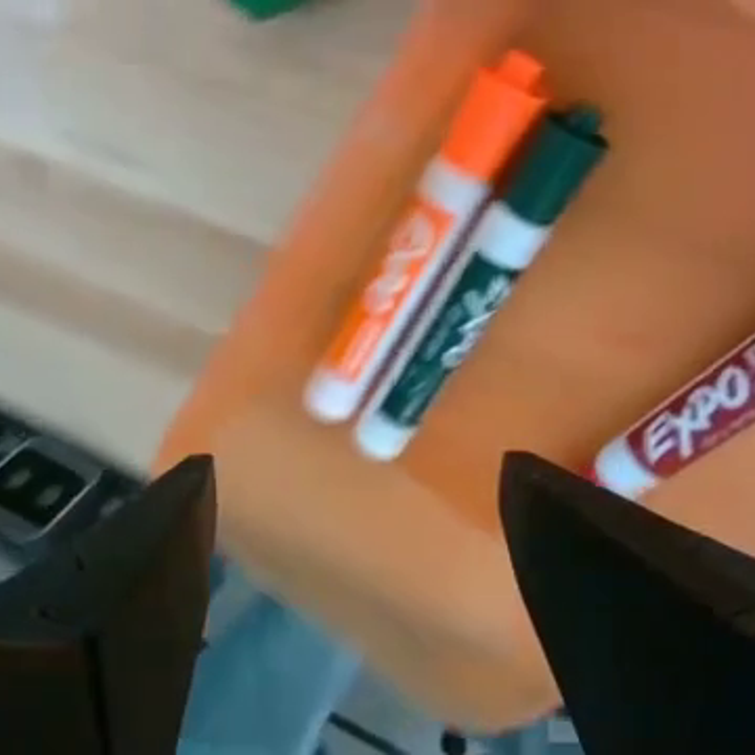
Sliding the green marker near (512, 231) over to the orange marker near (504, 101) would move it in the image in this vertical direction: up.
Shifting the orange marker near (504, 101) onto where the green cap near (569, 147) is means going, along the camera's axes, 1.4 centimetres to the right, 1.2 centimetres down and 0.3 centimetres back.
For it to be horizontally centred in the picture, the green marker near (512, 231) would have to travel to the left.
